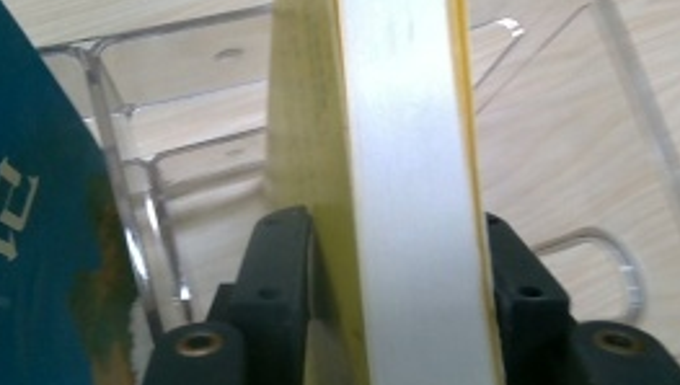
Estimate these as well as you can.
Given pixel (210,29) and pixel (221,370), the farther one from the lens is pixel (210,29).
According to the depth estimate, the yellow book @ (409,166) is 7.5 centimetres from the camera.
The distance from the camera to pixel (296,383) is 7.5 centimetres.
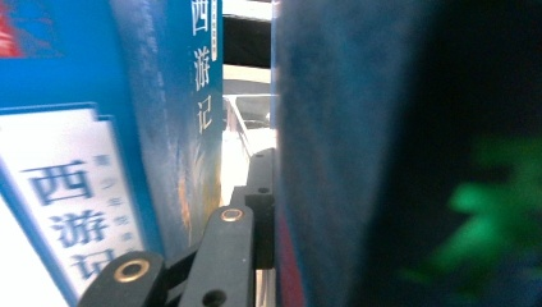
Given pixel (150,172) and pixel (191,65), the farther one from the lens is pixel (191,65).
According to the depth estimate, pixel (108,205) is 6.4 centimetres from the camera.
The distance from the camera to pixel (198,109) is 18.1 centimetres.
